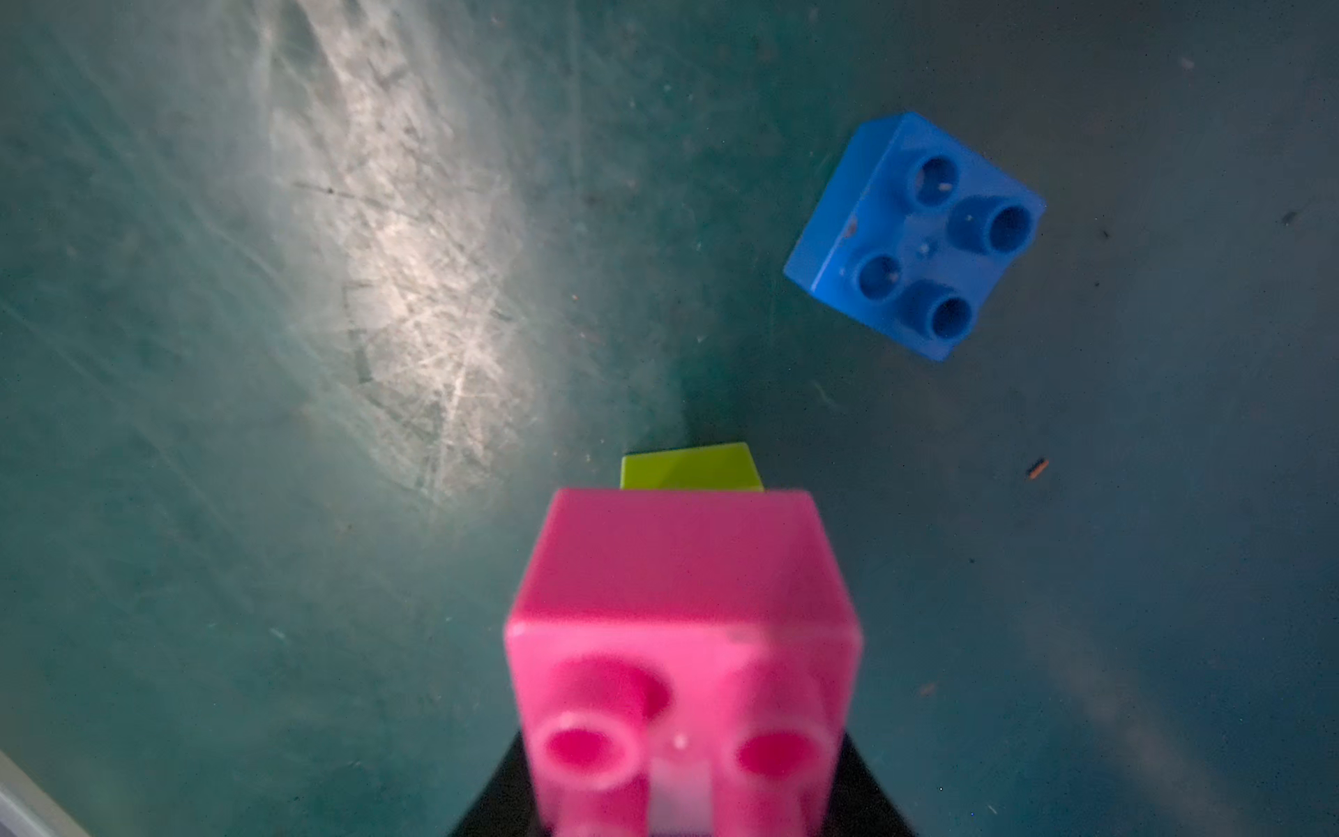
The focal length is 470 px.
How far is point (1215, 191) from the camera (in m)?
0.103
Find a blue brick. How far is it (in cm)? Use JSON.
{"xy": [917, 230], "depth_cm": 8.4}
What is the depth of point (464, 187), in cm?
9.4
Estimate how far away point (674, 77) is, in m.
0.089
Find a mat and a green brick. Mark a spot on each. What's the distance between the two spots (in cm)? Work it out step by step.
Mat: at (291, 507), depth ≈ 11.8 cm
Green brick: at (691, 466), depth ≈ 11.2 cm
Difference across the image ≈ 10.1 cm
Depth difference = 11.8 − 11.2 = 0.6 cm
Distance = √(difference across the image² + depth difference²) = √(10.1² + 0.6²) = 10.1 cm
